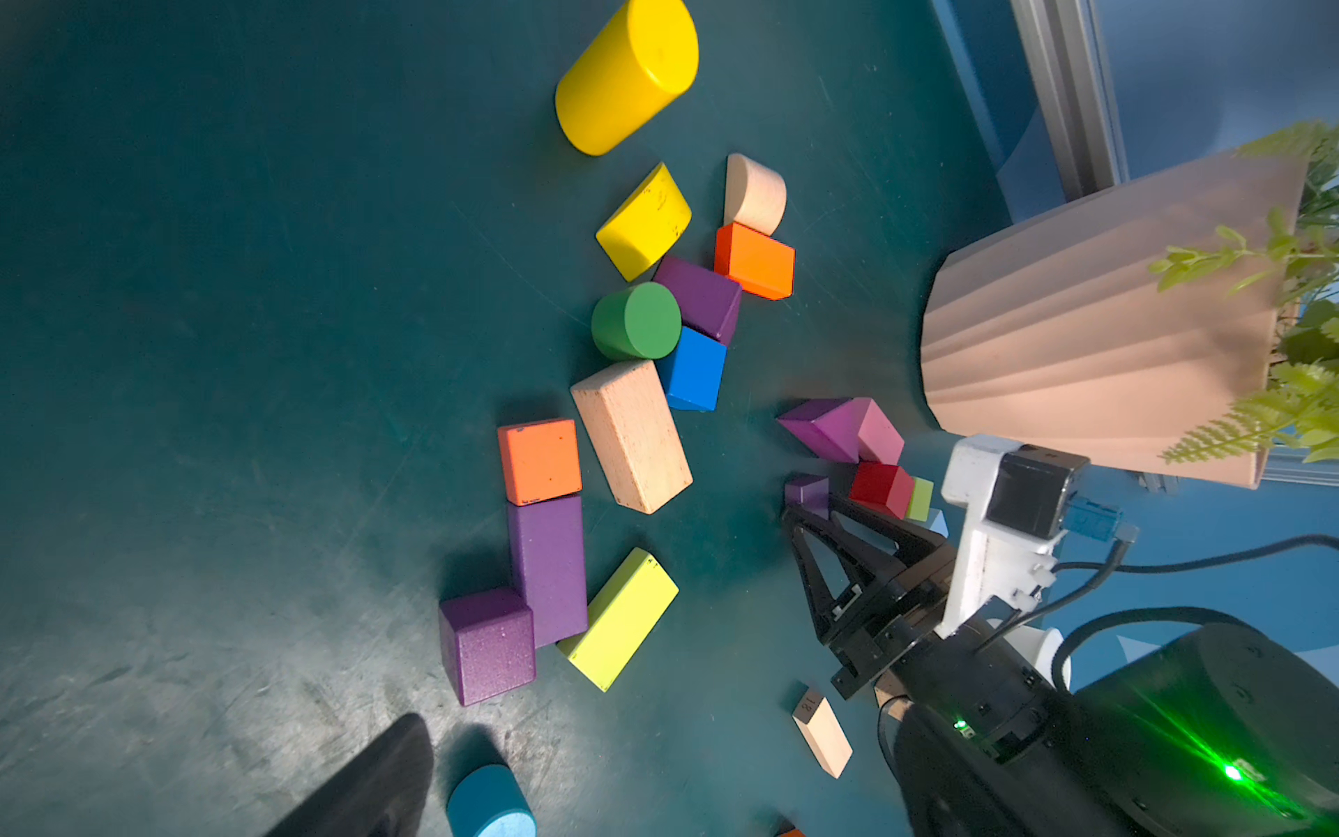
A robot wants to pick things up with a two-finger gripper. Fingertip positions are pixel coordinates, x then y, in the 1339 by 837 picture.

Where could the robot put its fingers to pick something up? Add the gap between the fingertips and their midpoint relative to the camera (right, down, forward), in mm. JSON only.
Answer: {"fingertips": [[568, 321], [701, 412]], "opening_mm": 85, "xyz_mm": [-9, -37, 226]}

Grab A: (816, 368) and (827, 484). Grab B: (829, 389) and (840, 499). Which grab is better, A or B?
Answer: A

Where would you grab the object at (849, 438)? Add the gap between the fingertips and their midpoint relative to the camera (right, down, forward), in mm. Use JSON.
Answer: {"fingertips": [[804, 465], [815, 377]], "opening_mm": 54, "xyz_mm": [98, -20, 305]}

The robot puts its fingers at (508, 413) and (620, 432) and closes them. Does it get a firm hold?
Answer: No

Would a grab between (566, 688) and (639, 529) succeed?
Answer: Yes

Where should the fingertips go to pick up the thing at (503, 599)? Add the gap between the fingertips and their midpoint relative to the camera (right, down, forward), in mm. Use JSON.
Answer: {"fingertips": [[483, 554], [598, 559]], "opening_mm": 55, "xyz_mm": [-51, 43, 209]}

